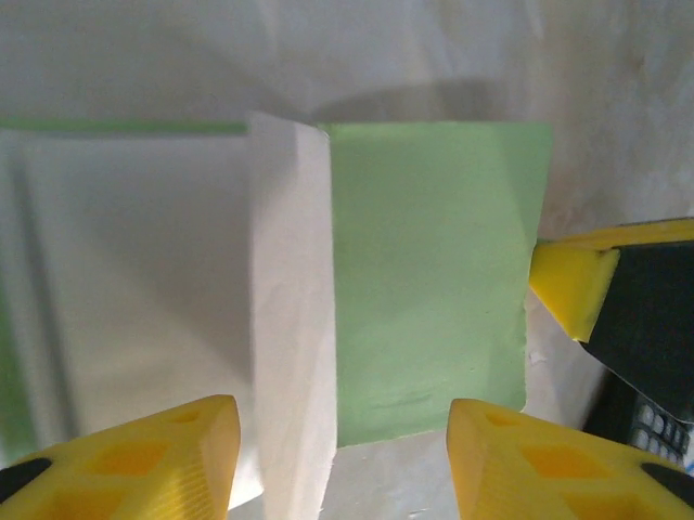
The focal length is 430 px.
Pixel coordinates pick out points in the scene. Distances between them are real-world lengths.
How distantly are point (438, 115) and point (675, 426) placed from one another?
268mm

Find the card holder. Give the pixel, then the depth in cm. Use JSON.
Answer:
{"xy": [435, 270], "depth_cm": 14.0}

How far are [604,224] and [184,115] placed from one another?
0.211m

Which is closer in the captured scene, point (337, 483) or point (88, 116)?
point (88, 116)

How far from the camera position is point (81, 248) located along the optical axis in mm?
96

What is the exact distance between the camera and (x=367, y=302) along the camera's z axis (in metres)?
0.135

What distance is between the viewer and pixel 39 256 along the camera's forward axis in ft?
0.300

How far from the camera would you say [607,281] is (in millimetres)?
136

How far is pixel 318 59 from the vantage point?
11.8cm

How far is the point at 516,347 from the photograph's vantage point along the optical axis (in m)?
0.156

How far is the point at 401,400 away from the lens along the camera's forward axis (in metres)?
0.144

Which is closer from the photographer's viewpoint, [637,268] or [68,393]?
[68,393]

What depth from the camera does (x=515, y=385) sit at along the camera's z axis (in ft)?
0.514

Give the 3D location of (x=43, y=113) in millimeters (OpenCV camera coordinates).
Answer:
(-61, -31, 87)

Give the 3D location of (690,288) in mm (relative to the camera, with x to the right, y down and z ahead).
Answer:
(103, 7, 124)

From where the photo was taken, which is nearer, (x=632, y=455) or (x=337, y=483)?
(x=632, y=455)

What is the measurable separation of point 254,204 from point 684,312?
0.424ft
